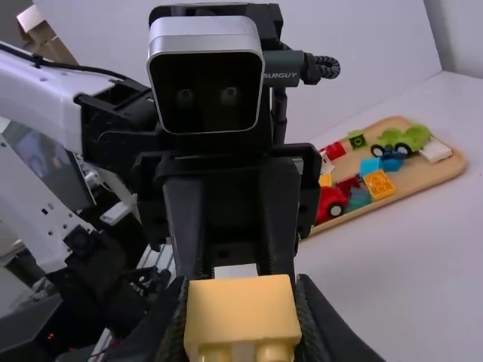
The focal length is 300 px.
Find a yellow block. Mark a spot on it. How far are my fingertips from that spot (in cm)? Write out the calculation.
Where the fingertips would meet: at (244, 292), depth ≈ 9.5 cm
Yellow block: at (241, 312), depth ≈ 8.1 cm
Forward = object depth - fingertip depth = 8.1 - 9.5 = -1.4 cm
Right of the fingertips ≈ -0.1 cm
Down from the fingertips ≈ 0.0 cm
Distance = sqrt(forward^2 + right^2 + down^2) = sqrt((-1.4)^2 + (-0.1)^2 + 0.0^2) = 1.4 cm
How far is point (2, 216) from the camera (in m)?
0.333
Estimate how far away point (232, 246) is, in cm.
16.6
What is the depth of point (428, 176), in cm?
43.9
